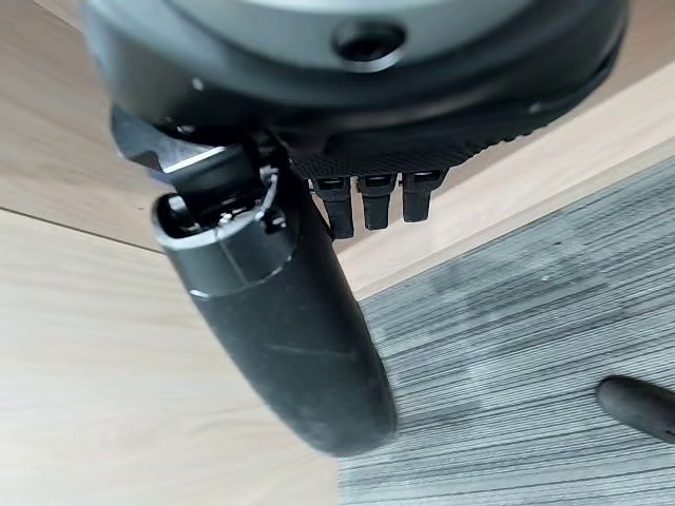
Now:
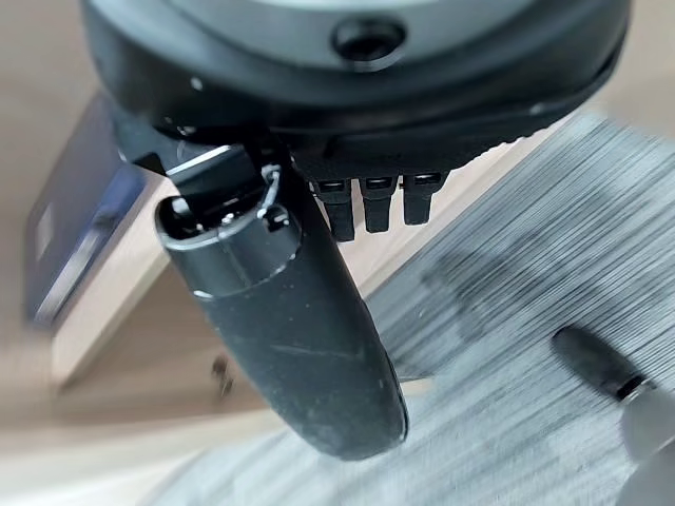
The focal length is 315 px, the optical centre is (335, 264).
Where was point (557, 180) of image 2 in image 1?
out of view
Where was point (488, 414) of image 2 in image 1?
[558, 383]
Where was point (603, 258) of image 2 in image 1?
out of view
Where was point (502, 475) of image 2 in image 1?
[551, 442]
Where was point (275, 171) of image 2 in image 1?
on the gripper
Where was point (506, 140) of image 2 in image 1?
on the gripper
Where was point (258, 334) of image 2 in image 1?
on the gripper
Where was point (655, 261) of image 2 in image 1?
out of view
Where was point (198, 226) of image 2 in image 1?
on the gripper
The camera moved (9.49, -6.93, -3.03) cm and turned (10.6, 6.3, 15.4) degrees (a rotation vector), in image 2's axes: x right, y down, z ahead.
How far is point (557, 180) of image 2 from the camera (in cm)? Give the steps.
In image 1: out of view, so can't triangulate
Depth by eye: about 57.2 cm
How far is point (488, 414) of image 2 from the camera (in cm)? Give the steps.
In image 1: (558, 383)
Lens distortion: small
Without the rotation = (558, 383) rotated by (-10.6, -6.3, -15.4) degrees = (553, 381)
Shift in x = 553 - 488 = 65 px
Pixels from centre = 553 - 335 = 218 px
Depth = (focal length * move right - pixels from centre * move ahead) / shift = (315 * 9.49 - 218 * (-3.03)) / 65 = (2989.35 - (-660.54)) / 65 = 3649.89 / 65 = 56.2 cm
